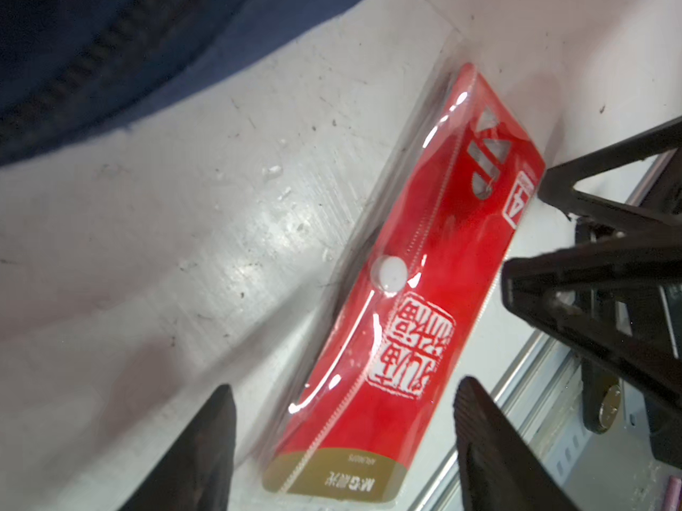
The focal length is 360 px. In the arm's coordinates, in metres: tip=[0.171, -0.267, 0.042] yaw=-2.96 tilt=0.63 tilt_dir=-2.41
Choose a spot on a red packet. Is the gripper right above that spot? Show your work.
Red packet: pixel (363, 406)
Going straight down, the gripper lands at: (284, 353)
Error right in the image: about 0.028 m
Error up in the image: about -0.025 m
Image right, in the arm's axes = (cos(yaw), sin(yaw)) = (cos(-2.96), sin(-2.96)) = (-0.984, -0.181)
Image up, in the arm's axes = (-sin(yaw), cos(yaw)) = (0.181, -0.984)
Move = error right * image right + error up * image up = 0.028 * (-0.984, -0.181) + (-0.025) * (0.181, -0.984) = (-0.032, 0.020) m
New position = tip + move = (0.171, -0.267) + (-0.032, 0.020) = (0.139, -0.247) m
Length of the move = sqrt((-0.032)^2 + 0.020^2) = 0.038 m
Lined up (within 0.02 m)? 0.038 >= 0.02, so no
